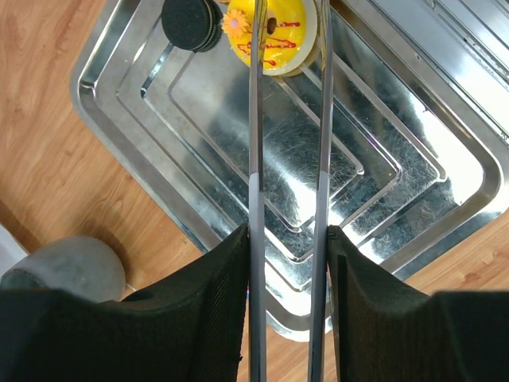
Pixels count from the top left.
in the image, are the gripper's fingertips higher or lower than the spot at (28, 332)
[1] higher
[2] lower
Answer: 1
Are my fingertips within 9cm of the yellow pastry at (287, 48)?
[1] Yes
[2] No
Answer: 2
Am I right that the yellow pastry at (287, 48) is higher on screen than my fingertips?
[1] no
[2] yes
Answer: 2
